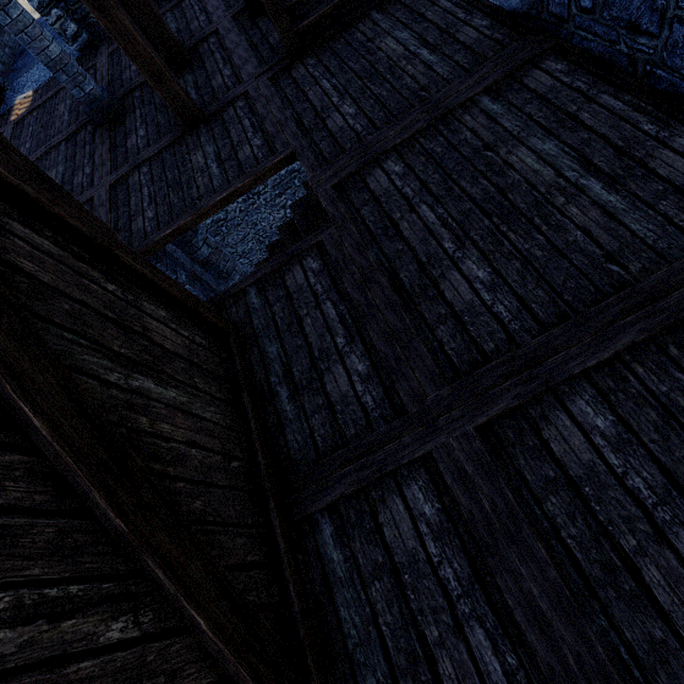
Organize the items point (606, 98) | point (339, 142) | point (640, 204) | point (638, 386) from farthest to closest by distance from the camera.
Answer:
point (339, 142)
point (606, 98)
point (640, 204)
point (638, 386)

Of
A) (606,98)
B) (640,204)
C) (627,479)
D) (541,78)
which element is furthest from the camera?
(541,78)

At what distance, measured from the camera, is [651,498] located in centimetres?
207

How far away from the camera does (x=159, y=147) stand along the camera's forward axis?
6315mm

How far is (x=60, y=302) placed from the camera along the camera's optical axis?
206 centimetres

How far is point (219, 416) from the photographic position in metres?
2.82

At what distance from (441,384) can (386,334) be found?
2.06ft

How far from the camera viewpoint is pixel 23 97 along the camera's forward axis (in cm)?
1097

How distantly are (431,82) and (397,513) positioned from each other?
4501 millimetres

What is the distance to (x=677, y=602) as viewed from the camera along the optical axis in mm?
1870

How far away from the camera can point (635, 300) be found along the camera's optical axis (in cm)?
250

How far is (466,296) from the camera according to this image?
10.0ft

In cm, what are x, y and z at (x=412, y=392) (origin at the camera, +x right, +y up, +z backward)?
(53, -37, -287)

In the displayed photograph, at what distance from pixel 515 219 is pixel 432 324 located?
3.74 feet

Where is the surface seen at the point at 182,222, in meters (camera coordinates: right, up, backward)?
(-2.03, 1.55, -5.11)

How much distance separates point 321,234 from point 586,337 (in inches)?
101

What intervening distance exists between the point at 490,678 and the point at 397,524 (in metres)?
0.87

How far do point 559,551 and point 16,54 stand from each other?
2056cm

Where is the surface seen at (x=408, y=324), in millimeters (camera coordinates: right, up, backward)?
(536, 139, -3122)

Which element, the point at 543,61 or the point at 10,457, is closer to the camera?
the point at 10,457

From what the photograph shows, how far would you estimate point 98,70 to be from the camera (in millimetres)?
9402

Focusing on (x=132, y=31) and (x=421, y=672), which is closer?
(x=421, y=672)

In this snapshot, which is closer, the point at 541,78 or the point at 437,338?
the point at 437,338
